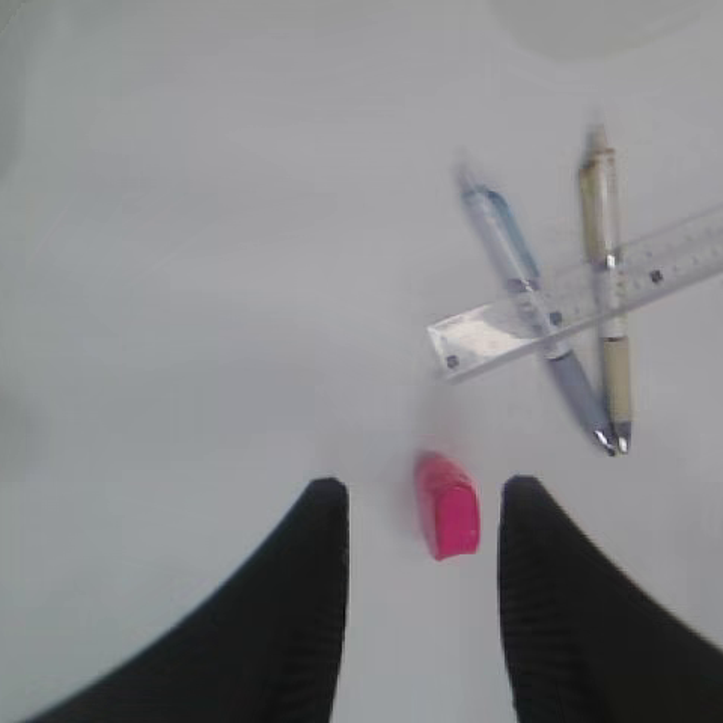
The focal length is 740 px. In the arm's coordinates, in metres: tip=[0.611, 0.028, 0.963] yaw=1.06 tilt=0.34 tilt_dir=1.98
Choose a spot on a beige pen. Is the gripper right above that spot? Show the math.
Beige pen: at (597, 176)
Where the gripper would land: (322, 366)
Error right in the picture ≈ 0.120 m
Error up in the picture ≈ 0.081 m
Picture right, in the arm's axes = (cos(yaw), sin(yaw)) = (cos(1.06), sin(1.06)) = (0.489, 0.872)
Picture up, in the arm's axes = (-sin(yaw), cos(yaw)) = (-0.872, 0.489)
Move = error right * picture right + error up * picture up = 0.120 * (0.489, 0.872) + 0.081 * (-0.872, 0.489) = (-0.012, 0.144) m
Goal = tip + move = (0.611, 0.028) + (-0.012, 0.144) = (0.599, 0.172) m
Length of the move = sqrt((-0.012)^2 + 0.144^2) = 0.144 m
Lined up (within 0.02 m)? 0.144 >= 0.02, so no
